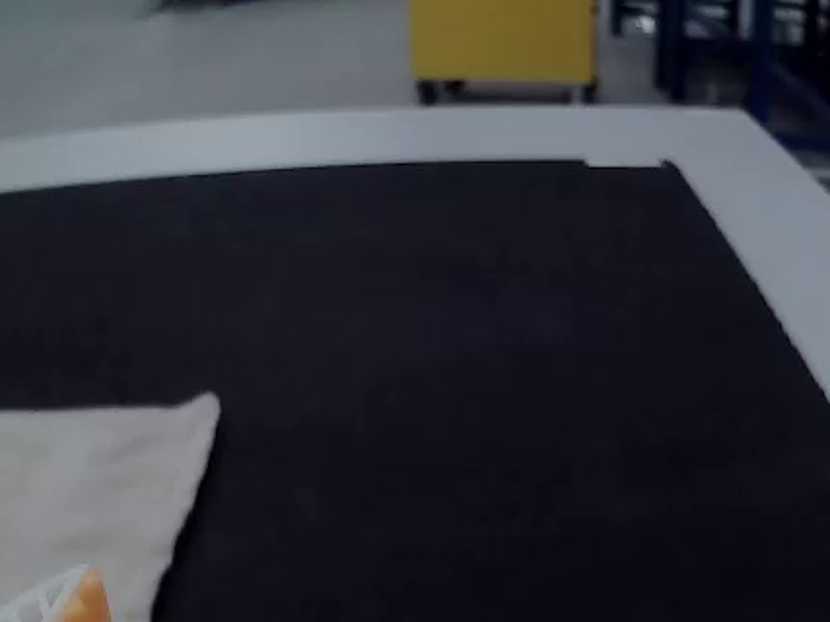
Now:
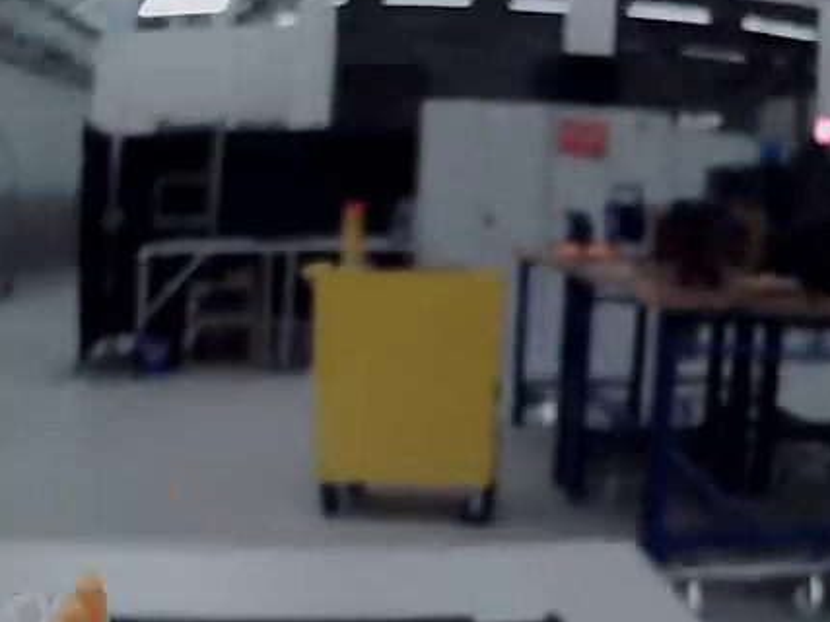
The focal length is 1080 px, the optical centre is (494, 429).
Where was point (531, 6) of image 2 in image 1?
out of view
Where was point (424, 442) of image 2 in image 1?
[523, 44]
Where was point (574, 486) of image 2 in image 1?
[675, 93]
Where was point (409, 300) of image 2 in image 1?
out of view
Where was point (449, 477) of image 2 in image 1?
[549, 78]
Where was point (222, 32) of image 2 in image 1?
out of view
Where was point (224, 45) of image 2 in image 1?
out of view
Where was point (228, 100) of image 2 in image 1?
out of view
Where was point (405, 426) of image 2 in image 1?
[503, 29]
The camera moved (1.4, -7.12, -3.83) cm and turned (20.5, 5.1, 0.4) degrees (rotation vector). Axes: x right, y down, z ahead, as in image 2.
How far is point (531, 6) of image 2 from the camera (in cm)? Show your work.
Same point in image 1: out of view, so can't triangulate
Depth by eye ≈ 633.4 cm
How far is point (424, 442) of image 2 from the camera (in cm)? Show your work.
Same point in image 1: (523, 44)
Lens distortion: too large to triangulate
Depth by eye ≈ 393.5 cm
